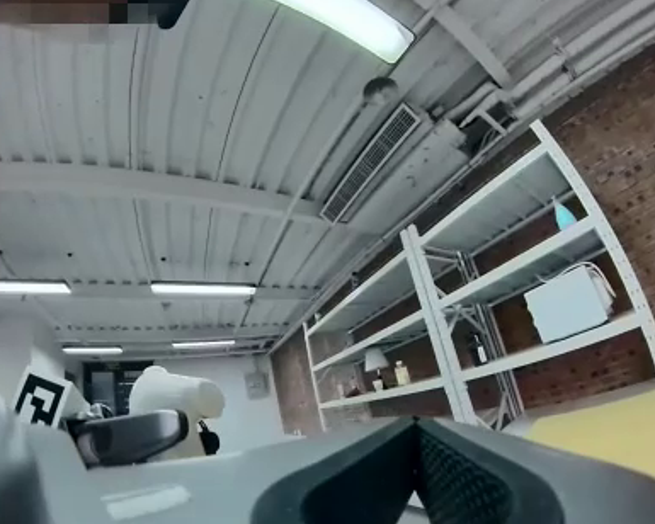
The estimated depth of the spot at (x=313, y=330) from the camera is 2.81m.
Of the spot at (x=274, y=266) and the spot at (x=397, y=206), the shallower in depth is the spot at (x=397, y=206).
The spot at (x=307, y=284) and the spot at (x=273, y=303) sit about 0.88m from each other.
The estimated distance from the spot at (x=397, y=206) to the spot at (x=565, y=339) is 1.79m.
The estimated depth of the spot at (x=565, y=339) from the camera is 0.68m.
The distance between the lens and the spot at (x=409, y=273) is 1.86m.
